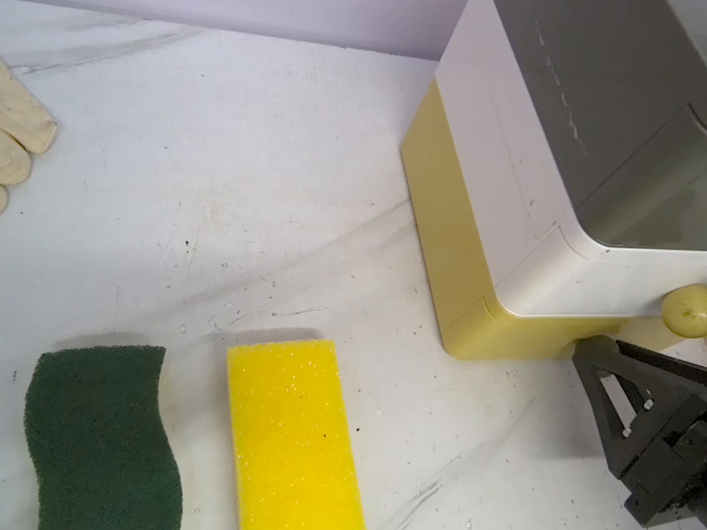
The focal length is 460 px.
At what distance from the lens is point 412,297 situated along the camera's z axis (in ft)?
1.18

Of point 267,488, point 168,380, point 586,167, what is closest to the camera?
point 586,167

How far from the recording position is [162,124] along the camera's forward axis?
0.37 meters

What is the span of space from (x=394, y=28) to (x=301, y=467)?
0.43 meters

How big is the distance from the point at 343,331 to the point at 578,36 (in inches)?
8.15

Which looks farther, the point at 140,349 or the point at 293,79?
the point at 293,79

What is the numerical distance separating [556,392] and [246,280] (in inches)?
9.57

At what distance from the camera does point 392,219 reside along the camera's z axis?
0.39 metres

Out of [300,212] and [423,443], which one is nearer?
[423,443]

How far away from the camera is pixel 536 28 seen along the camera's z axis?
26.3 centimetres

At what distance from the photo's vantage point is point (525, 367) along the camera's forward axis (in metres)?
0.36

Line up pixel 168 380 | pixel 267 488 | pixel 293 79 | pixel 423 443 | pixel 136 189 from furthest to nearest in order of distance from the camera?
pixel 293 79 → pixel 136 189 → pixel 423 443 → pixel 168 380 → pixel 267 488

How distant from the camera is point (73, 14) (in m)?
0.40

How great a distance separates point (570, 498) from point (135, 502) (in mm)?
277

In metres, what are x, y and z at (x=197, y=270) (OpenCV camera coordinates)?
(-0.109, 0.005, 0.321)

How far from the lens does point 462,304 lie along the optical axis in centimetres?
32.1

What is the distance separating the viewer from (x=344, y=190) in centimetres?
39.3

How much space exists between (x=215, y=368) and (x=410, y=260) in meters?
0.17

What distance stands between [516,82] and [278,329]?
0.663ft

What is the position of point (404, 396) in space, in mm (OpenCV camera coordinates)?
(34, 86, 319)

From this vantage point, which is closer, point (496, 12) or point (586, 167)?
point (586, 167)

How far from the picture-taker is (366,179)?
40.5 cm

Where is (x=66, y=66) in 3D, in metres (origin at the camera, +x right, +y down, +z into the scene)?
(-0.230, -0.147, 0.374)
